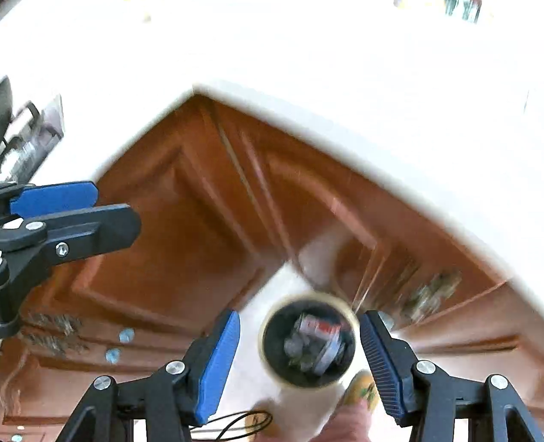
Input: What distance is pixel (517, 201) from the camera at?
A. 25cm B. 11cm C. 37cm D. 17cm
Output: B
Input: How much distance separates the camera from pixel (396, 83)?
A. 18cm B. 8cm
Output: A
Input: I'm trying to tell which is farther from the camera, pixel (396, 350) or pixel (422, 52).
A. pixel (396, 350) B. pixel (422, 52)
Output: B
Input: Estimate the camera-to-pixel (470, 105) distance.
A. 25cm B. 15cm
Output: B
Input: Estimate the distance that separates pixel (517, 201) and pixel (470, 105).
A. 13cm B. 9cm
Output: B
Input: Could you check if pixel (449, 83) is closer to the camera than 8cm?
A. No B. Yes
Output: A
